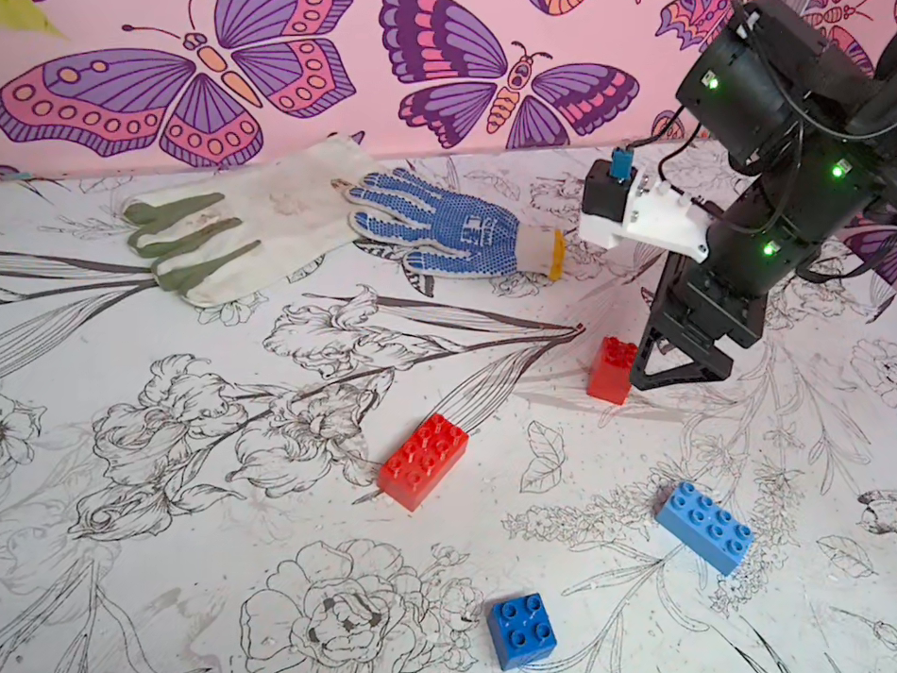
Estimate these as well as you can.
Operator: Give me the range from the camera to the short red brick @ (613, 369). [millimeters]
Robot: 534 millimeters
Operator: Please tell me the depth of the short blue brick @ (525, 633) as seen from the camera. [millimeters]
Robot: 379 millimeters
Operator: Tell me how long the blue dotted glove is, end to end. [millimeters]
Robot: 211 millimeters
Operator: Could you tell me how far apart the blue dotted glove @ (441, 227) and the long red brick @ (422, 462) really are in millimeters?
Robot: 280 millimeters
